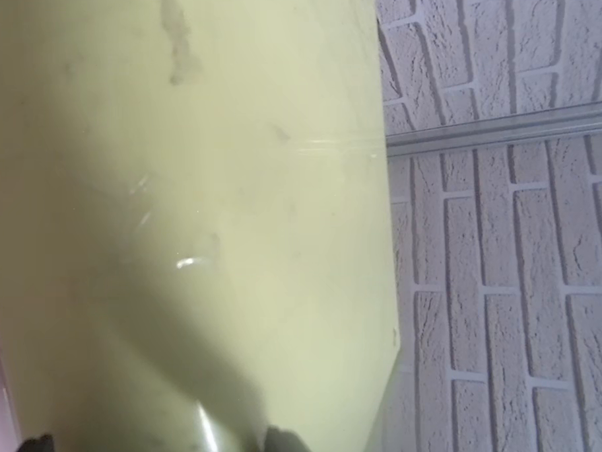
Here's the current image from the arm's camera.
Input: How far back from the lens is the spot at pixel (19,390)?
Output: about 86 mm
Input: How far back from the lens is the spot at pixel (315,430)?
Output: about 134 mm
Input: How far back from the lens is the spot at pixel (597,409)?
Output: about 700 mm
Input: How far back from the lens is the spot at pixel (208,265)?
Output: about 84 mm
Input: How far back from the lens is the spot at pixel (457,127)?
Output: about 817 mm
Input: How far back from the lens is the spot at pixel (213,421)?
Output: about 87 mm
